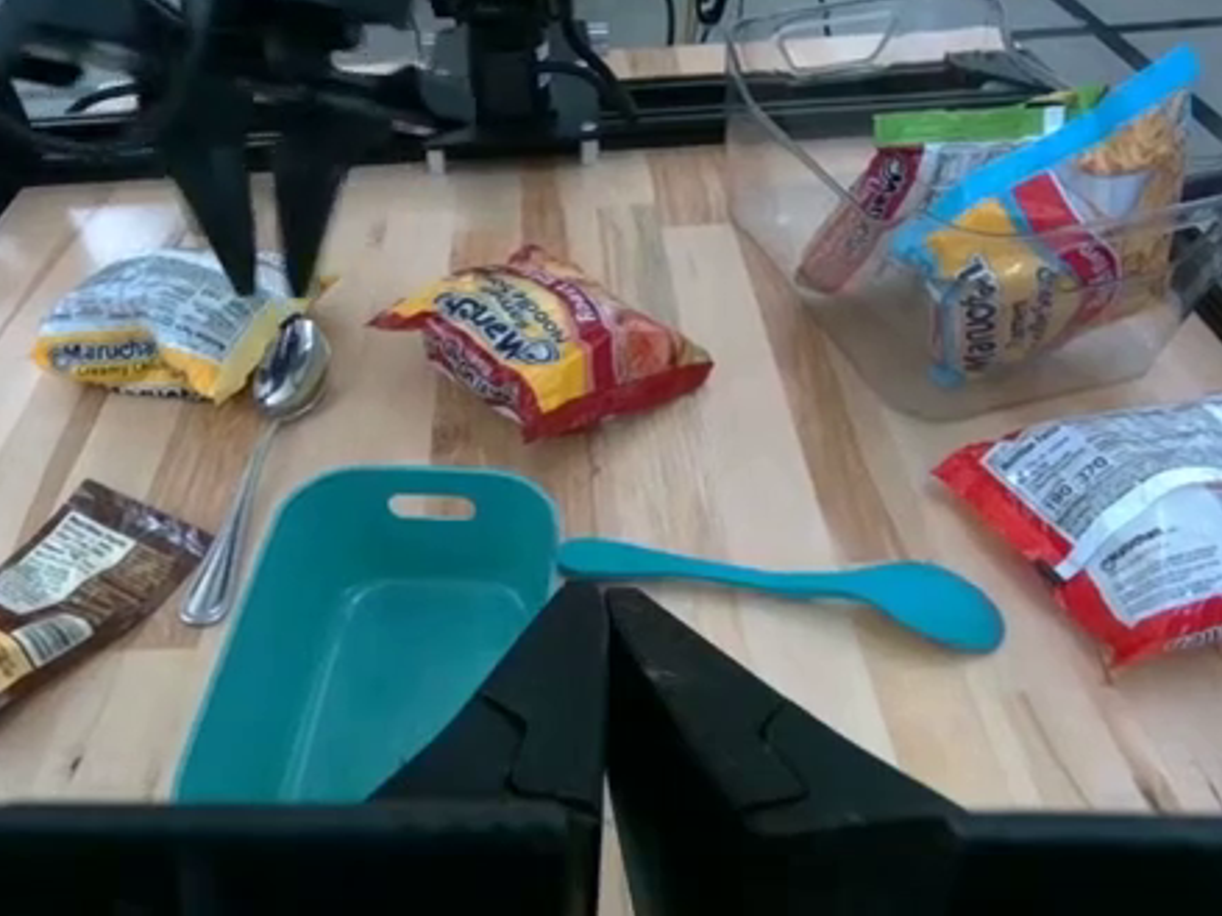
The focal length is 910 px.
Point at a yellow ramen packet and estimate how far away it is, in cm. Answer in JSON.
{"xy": [151, 329], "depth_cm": 45.3}
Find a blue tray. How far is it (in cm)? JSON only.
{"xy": [393, 599], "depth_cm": 36.8}
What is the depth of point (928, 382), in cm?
42.8
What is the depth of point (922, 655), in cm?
34.3
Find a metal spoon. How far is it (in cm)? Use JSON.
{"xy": [293, 366], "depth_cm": 46.0}
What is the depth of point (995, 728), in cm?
32.1
